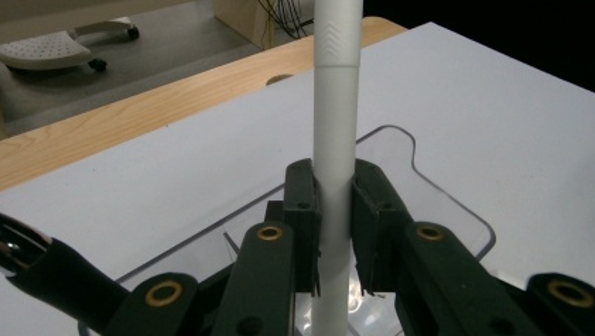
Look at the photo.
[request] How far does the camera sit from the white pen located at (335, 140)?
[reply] Approximately 87 millimeters.
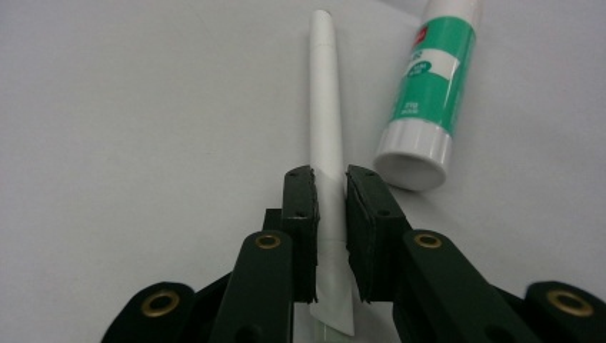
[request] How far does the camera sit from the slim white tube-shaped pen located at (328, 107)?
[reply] Approximately 116 millimeters.
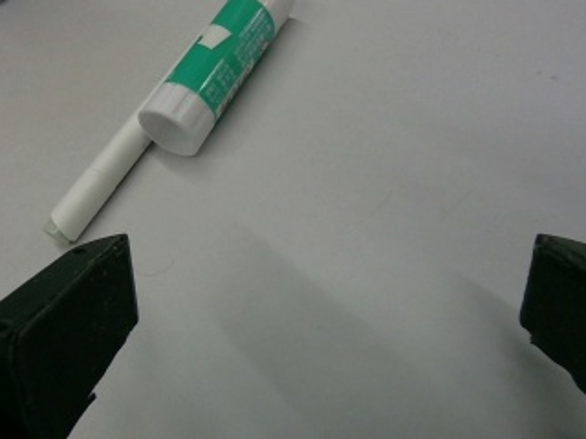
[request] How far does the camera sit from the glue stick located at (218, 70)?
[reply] Approximately 154 millimeters.
